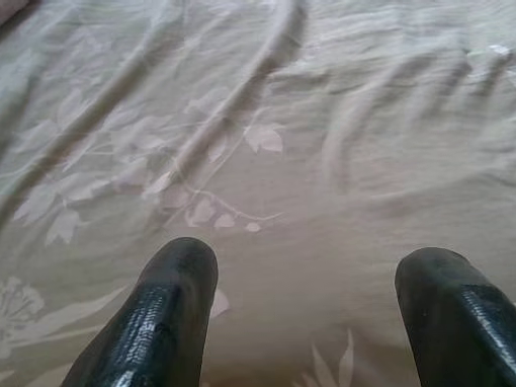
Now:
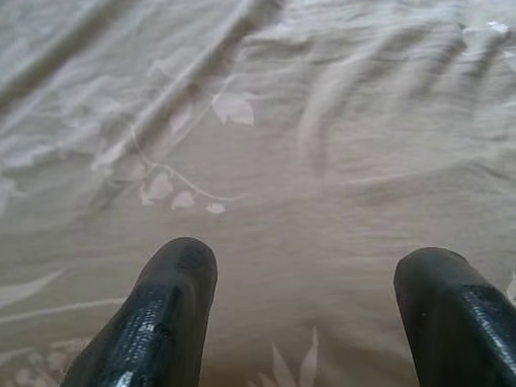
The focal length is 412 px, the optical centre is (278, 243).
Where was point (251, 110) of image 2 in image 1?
[279, 139]
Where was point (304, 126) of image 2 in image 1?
[327, 150]
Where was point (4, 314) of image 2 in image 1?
[76, 328]
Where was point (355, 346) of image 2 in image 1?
[386, 345]
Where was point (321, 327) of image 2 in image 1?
[355, 328]
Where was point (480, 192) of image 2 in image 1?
[492, 200]
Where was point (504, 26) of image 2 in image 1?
[505, 49]
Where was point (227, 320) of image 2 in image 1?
[270, 325]
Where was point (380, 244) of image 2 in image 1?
[404, 252]
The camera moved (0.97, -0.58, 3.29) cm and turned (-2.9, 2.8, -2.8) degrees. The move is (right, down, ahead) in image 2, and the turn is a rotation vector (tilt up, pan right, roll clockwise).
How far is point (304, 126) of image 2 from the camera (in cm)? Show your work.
In image 1: (327, 150)
Lens distortion: small
Without the rotation = (327, 150) rotated by (2.9, -2.8, 2.8) degrees = (312, 130)
Disparity in x = 312 − 304 = 8 px, too small to triangulate
Depth ≈ 31.3 cm
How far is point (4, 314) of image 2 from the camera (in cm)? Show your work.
In image 1: (76, 328)
Lens distortion: small
Without the rotation = (76, 328) rotated by (2.9, -2.8, 2.8) degrees = (49, 298)
Disparity in x = 49 − 4 = 45 px
Pixels from centre = 49 − 278 = -229 px
Depth = (focal length × move right − pixels from centre × move ahead) / disparity = (412 × 0.97 − (-229) × 3.29) / 45 = (399.64 − (-753.41)) / 45 = 1153.05 / 45 = 25.6 cm
